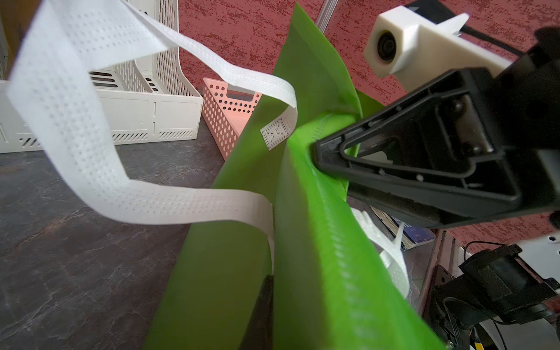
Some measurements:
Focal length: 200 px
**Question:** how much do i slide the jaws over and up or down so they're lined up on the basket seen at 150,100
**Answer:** left 204 mm, then up 44 mm

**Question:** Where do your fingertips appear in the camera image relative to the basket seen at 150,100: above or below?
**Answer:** below

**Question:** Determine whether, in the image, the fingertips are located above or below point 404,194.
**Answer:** below

